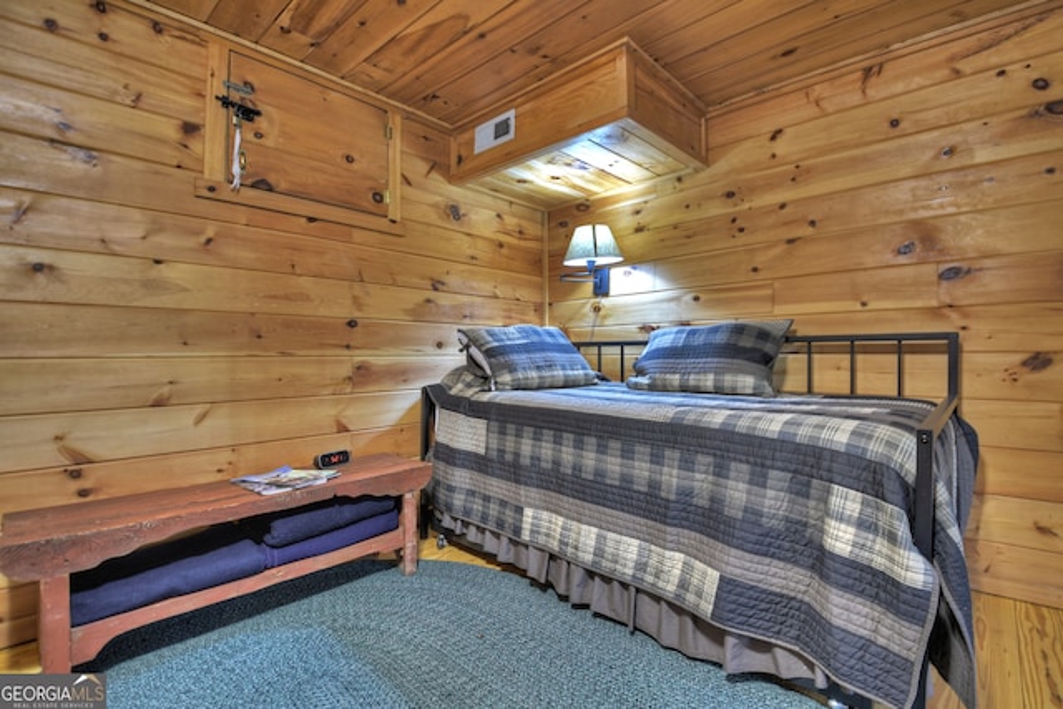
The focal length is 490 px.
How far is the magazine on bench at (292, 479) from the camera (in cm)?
156.3
